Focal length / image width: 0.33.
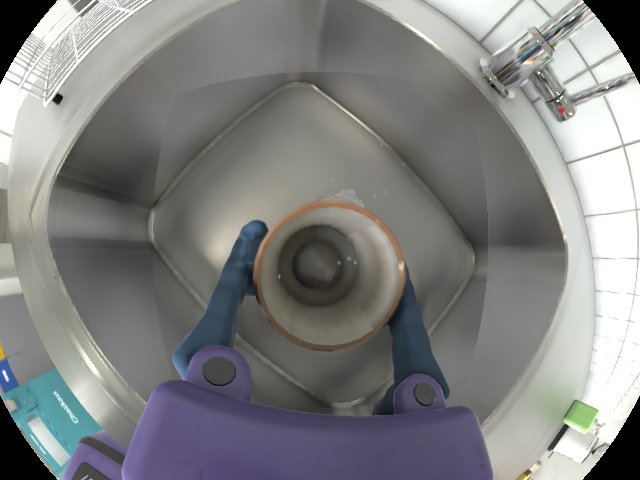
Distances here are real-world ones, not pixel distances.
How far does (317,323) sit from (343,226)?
62 mm

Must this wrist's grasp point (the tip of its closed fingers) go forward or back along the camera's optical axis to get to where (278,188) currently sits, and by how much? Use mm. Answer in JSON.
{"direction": "forward", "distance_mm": 133}

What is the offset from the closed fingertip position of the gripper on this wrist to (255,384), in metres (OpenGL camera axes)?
(-0.078, -0.156, -0.067)

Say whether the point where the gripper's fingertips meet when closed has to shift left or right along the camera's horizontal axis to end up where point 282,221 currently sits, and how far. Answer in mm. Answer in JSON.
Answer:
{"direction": "left", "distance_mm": 19}

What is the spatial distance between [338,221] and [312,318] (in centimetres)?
6.2

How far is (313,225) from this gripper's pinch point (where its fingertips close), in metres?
0.03

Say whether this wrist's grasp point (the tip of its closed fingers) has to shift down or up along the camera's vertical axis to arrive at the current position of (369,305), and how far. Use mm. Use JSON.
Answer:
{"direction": "down", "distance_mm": 26}

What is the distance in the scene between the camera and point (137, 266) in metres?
0.19

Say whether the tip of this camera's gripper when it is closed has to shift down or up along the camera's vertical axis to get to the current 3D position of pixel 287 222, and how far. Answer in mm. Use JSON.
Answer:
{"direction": "up", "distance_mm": 20}

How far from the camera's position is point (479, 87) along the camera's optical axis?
0.396ft

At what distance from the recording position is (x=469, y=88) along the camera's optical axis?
12.9 cm

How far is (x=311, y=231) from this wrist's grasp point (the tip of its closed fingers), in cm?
3.4

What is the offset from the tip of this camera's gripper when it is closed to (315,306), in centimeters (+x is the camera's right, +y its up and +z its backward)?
(-0.6, -3.7, -1.7)

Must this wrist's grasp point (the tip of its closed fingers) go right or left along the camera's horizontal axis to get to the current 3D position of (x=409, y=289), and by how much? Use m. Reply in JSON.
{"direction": "right", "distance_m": 0.047}

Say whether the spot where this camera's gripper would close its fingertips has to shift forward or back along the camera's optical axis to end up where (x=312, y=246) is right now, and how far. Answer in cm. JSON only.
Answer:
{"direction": "forward", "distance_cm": 3.5}

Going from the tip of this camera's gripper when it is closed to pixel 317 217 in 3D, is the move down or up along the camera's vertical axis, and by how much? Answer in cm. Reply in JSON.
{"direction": "up", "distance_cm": 2.4}

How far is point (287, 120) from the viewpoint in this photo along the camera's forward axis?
0.27 m

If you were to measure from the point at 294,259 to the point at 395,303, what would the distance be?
9.3 cm

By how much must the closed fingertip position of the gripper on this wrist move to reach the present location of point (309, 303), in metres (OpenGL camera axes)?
(-0.011, -0.036, -0.023)

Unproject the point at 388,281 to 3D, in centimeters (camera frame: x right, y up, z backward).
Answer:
(3.6, -2.2, -10.8)
